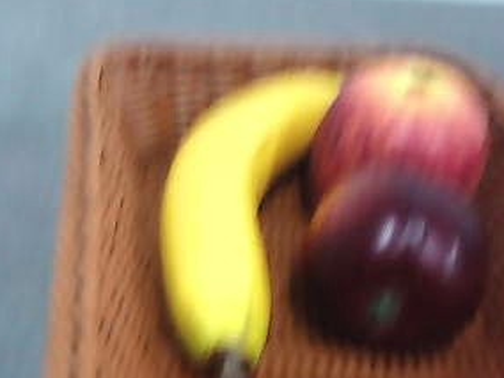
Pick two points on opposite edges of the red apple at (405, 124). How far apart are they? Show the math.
Physical span ≈ 6.8 cm
Opposite edges: (319, 126), (488, 124)
Span in the image = sqrt((488 - 319)^2 + (126 - 124)^2) = 169 px
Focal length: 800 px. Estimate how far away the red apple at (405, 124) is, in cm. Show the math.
Distance = focal length * physical span / span in the image = 800 * 6.8 / 169 = 32.2 cm
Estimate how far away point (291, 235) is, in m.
0.37
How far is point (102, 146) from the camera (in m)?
0.32
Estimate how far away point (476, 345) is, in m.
0.32
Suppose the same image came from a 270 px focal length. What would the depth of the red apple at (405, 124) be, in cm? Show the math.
Distance = focal length * physical span / span in the image = 270 * 6.8 / 169 = 10.9 cm
